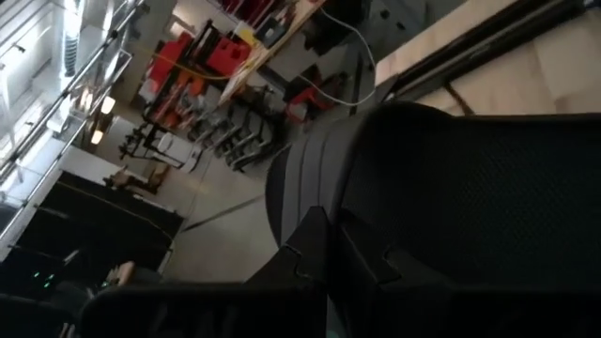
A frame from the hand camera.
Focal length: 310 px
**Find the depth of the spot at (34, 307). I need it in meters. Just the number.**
2.897

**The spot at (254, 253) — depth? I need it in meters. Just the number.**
2.503

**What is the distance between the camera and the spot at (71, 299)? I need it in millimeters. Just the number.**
2585

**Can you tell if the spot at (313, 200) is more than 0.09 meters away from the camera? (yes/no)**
yes

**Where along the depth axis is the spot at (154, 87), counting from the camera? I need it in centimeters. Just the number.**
270.0

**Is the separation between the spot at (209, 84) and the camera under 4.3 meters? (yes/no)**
yes

